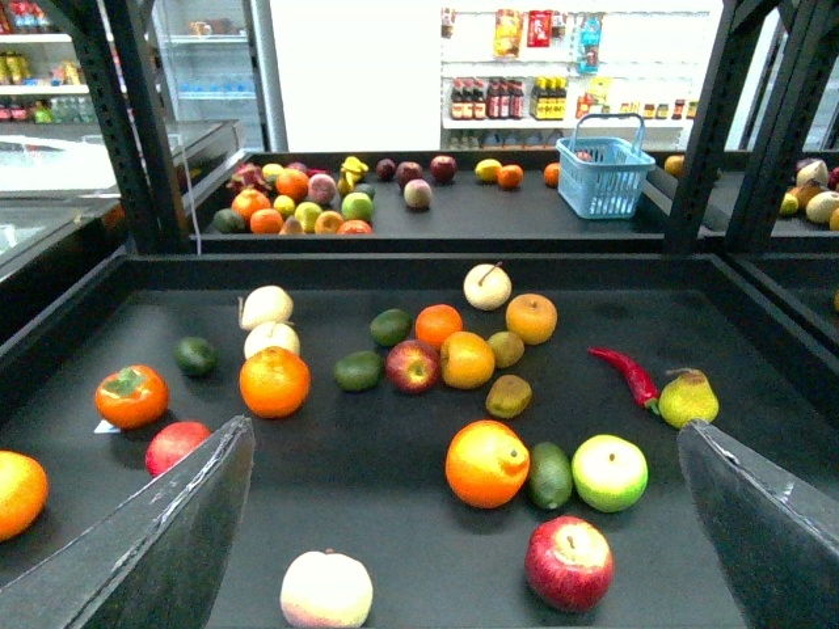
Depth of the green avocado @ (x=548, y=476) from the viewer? Approximately 58.0 centimetres.
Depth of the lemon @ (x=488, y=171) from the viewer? Approximately 166.0 centimetres.
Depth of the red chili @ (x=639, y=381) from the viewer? Approximately 74.8 centimetres.
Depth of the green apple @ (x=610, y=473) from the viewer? Approximately 56.1 centimetres.
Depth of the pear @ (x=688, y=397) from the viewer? Approximately 66.6 centimetres.
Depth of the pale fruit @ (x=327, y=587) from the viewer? Approximately 45.3 centimetres.
